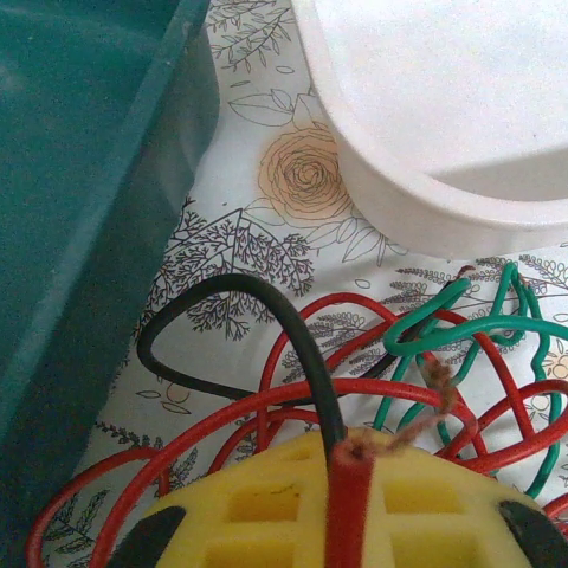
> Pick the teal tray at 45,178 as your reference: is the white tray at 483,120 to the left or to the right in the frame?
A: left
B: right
B
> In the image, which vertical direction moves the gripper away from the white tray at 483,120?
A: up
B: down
B
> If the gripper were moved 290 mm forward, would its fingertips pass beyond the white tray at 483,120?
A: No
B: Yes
B
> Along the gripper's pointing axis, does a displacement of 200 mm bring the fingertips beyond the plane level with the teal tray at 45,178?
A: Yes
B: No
A
